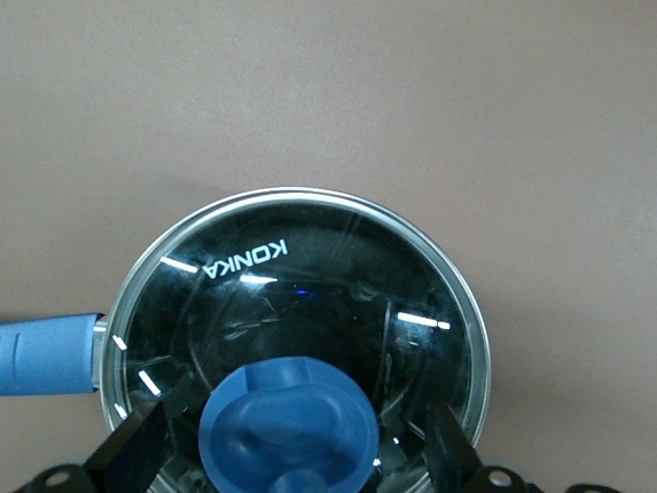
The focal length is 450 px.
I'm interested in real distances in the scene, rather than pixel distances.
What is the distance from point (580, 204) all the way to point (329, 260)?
0.620 ft

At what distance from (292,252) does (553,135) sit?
19.1 cm

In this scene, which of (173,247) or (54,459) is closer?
(173,247)

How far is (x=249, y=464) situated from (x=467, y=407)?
0.094m

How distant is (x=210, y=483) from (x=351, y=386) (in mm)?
77

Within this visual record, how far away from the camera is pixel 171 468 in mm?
176

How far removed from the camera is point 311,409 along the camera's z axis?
14.2 centimetres

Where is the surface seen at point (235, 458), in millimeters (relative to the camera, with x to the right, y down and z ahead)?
(-30, 67, 141)

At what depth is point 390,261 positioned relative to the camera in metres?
0.180

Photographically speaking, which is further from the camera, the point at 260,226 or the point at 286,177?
the point at 286,177

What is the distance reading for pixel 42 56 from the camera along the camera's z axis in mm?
256

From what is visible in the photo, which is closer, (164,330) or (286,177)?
(164,330)

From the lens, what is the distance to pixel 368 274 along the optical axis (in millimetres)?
179

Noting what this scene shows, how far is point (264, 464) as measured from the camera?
14.1cm

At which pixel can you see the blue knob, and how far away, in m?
(290, 424), 0.141 m

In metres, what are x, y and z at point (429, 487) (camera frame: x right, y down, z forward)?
(0.042, 0.099, 0.183)

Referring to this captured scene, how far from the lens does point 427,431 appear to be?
0.479 feet

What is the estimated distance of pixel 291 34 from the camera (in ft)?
0.842
